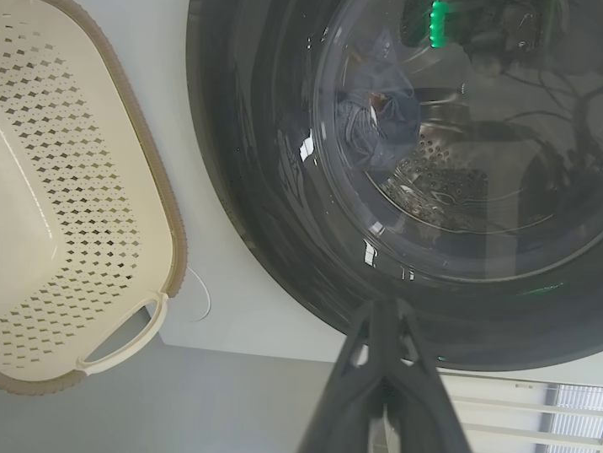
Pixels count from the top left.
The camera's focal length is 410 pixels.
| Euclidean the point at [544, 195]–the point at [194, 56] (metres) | 0.31 |
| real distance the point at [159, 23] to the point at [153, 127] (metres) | 0.10 |
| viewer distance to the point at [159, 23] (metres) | 0.37 |
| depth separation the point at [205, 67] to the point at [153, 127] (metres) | 0.09 |
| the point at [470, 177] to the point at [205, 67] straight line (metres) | 0.23 |
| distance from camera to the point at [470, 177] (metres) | 0.34 |
